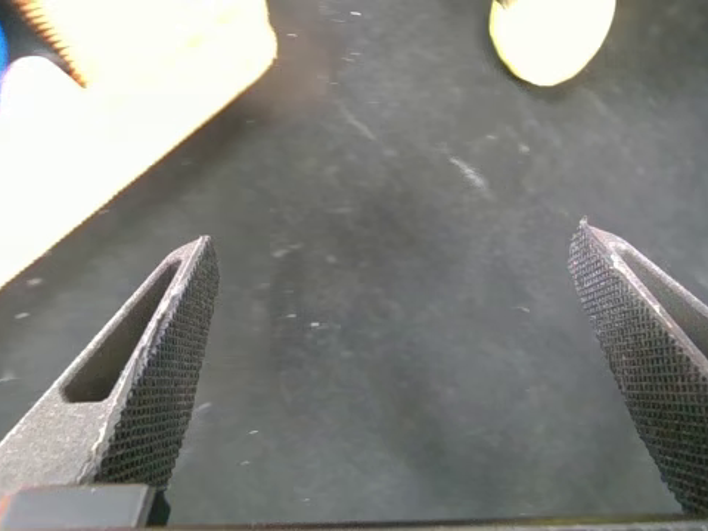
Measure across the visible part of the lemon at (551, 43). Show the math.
Physical size ~ 6.0 cm
Edge pixels: (491, 43), (602, 43)
Size in pixels = 602 - 491 = 111 px
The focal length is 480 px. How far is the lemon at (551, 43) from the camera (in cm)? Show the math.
Distance from the camera = focal length * physical size / size in pixels = 480 * 6.0 / 111 = 25.9 cm
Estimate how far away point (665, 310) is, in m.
0.089
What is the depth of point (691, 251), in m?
0.271
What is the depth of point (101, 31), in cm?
25.8
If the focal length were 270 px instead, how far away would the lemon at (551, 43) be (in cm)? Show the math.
Distance from the camera = focal length * physical size / size in pixels = 270 * 6.0 / 111 = 14.6 cm
